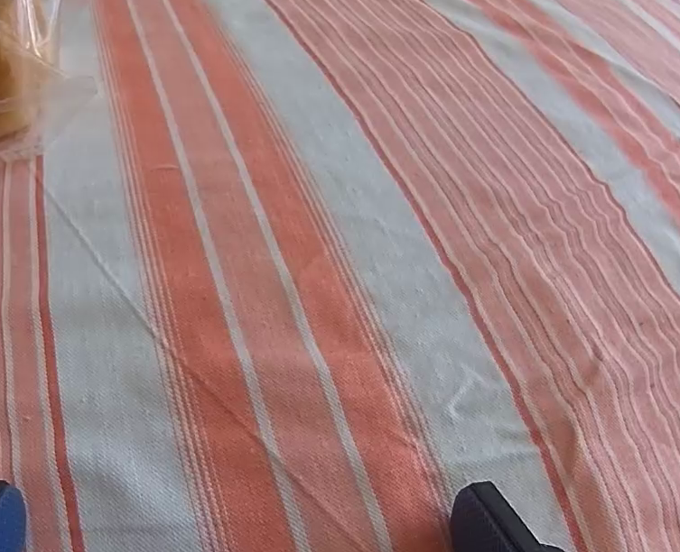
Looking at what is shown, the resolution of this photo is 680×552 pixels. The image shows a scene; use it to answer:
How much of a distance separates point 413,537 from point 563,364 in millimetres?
64

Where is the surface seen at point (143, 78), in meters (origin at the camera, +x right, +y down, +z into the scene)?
(-0.073, -0.079, 0.197)

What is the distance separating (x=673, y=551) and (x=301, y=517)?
100 mm

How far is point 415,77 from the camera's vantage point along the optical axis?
0.709ft

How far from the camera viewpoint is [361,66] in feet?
0.710

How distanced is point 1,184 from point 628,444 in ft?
0.666

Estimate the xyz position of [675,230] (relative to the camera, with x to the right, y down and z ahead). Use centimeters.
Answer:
(13.0, -2.0, 18.7)

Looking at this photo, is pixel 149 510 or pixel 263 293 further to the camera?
pixel 263 293

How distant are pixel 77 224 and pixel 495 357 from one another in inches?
4.81

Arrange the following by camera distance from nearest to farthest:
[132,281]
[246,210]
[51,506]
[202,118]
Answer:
[51,506] < [132,281] < [246,210] < [202,118]

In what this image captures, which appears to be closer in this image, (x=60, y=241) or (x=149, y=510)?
(x=149, y=510)

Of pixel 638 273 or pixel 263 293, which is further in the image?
pixel 638 273

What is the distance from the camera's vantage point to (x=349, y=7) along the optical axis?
0.251 m

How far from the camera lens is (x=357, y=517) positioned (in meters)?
0.111

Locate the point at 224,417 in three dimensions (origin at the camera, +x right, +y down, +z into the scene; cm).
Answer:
(-2.6, 3.2, 12.1)

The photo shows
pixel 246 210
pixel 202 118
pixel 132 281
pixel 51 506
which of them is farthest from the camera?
pixel 202 118

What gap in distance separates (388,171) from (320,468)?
9.9 cm

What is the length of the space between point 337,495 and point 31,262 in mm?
104

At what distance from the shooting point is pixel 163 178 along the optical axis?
164 millimetres

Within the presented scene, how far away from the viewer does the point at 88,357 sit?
0.124 metres

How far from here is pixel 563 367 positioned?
0.142 metres

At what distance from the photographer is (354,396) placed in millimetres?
128

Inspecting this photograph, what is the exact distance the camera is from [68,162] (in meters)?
0.164
